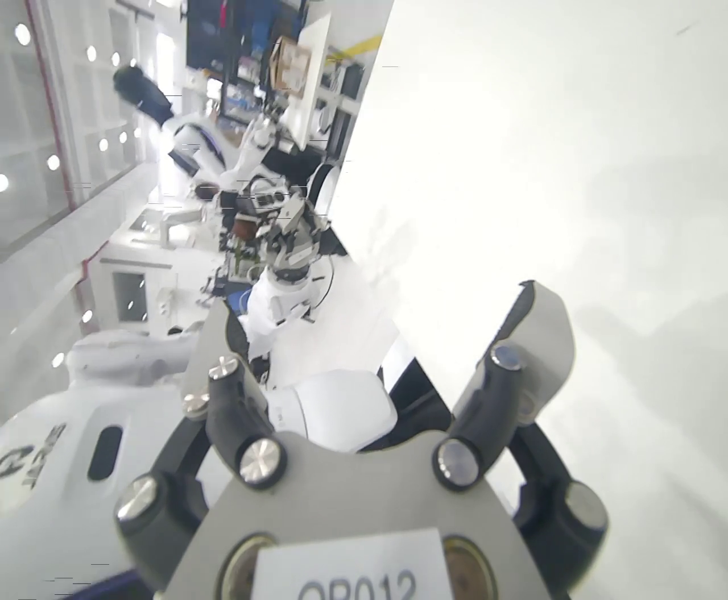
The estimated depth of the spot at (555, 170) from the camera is 23 cm.
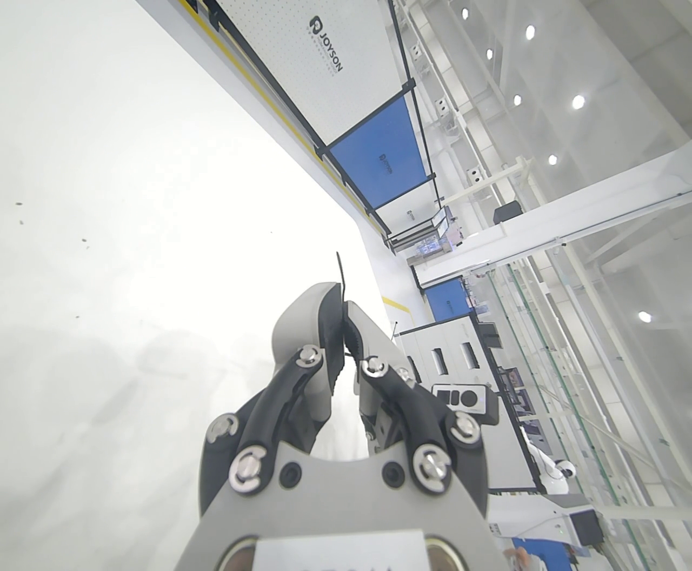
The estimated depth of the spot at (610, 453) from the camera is 392 cm.
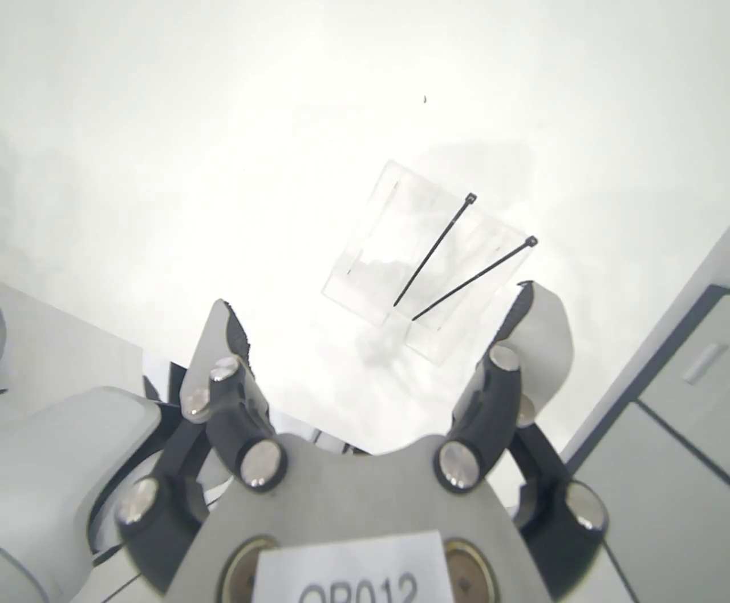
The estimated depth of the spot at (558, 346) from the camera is 8 cm.
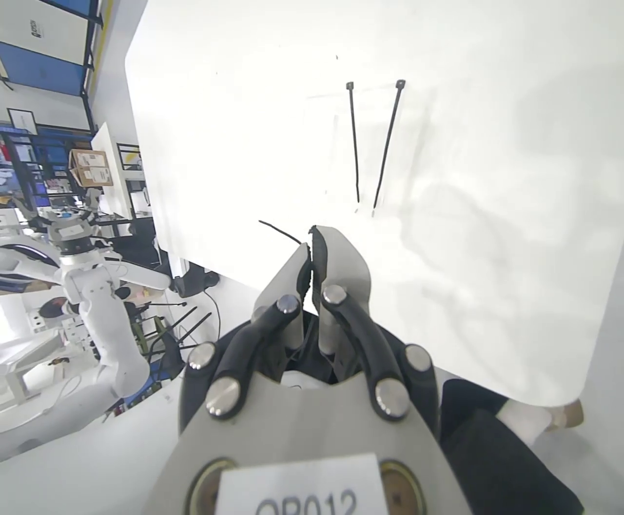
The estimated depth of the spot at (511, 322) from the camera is 16 cm.
